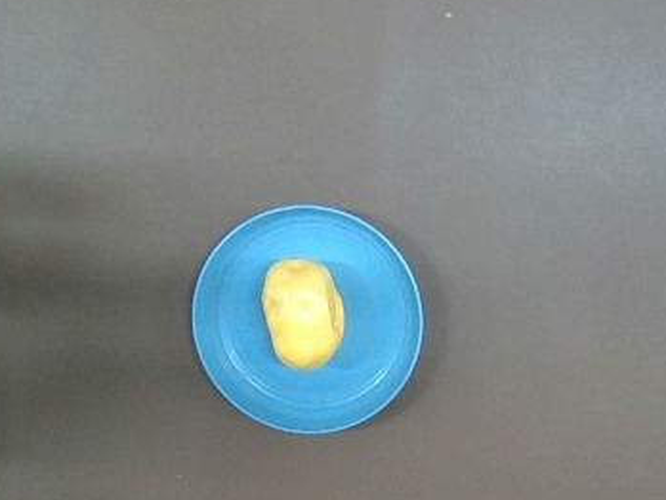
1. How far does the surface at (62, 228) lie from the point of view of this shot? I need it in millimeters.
694
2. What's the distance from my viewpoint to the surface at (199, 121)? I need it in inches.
26.1
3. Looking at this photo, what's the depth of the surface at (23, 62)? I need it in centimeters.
68.5
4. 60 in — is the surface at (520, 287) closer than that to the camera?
yes
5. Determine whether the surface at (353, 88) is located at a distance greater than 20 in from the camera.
yes
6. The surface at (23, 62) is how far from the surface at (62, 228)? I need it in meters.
0.146
